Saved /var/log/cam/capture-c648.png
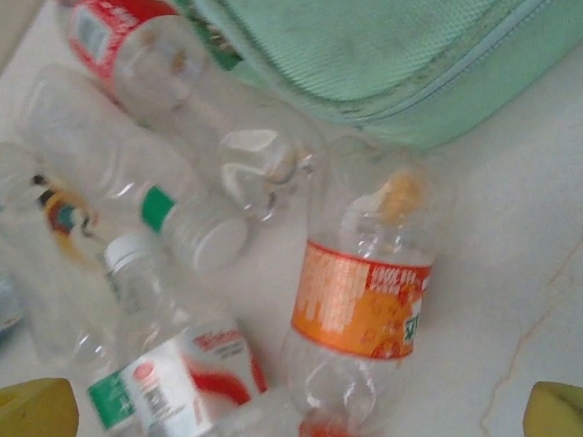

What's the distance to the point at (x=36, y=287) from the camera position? It's about 0.297 m away.
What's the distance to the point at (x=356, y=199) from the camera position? 0.190 m.
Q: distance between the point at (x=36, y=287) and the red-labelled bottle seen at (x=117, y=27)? It comes to 0.173 m.
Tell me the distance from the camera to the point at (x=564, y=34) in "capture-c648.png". Depth: 0.170 m.
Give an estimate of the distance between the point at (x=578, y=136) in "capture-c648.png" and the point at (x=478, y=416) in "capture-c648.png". roughly 0.134 m
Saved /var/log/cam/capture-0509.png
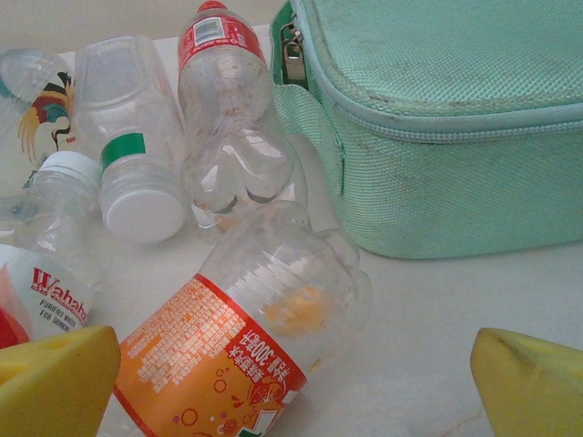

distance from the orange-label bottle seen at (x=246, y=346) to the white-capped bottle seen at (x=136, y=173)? Around 0.114 m.
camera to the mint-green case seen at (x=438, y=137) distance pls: Maybe 0.121 m.
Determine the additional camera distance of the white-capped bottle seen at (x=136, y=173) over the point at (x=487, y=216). The white-capped bottle seen at (x=136, y=173) is 0.028 m farther back.
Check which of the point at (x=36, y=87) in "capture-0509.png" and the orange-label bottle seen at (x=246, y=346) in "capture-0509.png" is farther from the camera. I think the point at (x=36, y=87) in "capture-0509.png".
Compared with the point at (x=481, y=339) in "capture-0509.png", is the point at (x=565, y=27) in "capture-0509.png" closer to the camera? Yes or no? no
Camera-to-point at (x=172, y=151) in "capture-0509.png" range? Estimated at 0.194 m.
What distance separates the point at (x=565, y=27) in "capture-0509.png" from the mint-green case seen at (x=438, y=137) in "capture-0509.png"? Estimated: 0.072 m.
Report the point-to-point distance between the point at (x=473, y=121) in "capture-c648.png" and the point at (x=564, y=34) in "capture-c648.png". Looks like 0.047 m.
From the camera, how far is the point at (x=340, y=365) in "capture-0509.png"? Approximately 0.152 m.
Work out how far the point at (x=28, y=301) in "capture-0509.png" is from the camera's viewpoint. 0.138 m from the camera.
